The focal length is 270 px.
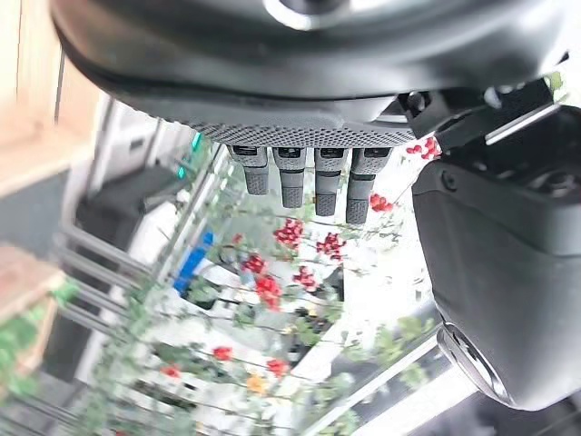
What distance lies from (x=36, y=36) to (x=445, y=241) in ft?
1.801

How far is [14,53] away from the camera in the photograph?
0.363 m

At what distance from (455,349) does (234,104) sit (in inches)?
4.12

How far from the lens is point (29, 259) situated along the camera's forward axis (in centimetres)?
57.8

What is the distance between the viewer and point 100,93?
1.336 ft

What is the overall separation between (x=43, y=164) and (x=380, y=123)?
1.738 ft

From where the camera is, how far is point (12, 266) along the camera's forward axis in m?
0.545

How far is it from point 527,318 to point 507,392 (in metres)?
0.033

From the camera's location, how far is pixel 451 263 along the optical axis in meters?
0.077

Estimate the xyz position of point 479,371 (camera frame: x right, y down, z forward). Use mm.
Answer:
(57, 46, 88)

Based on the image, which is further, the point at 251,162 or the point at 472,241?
the point at 251,162

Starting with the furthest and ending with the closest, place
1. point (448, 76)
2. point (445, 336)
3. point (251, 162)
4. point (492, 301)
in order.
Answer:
point (251, 162) > point (445, 336) > point (492, 301) > point (448, 76)

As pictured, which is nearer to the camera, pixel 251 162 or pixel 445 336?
pixel 445 336

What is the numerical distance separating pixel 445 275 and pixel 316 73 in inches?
2.61

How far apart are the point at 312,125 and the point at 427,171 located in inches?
1.28

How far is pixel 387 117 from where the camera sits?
6.6 centimetres

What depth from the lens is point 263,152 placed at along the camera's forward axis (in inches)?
5.83

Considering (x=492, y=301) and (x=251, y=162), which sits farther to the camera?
(x=251, y=162)

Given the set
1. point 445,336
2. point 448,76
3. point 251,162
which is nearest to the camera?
point 448,76

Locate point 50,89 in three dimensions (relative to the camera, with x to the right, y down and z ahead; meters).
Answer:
(-0.369, -0.200, 0.394)

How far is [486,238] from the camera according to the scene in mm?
62

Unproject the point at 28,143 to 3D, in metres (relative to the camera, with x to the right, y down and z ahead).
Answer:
(-0.417, -0.125, 0.410)

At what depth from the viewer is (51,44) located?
1.188 feet
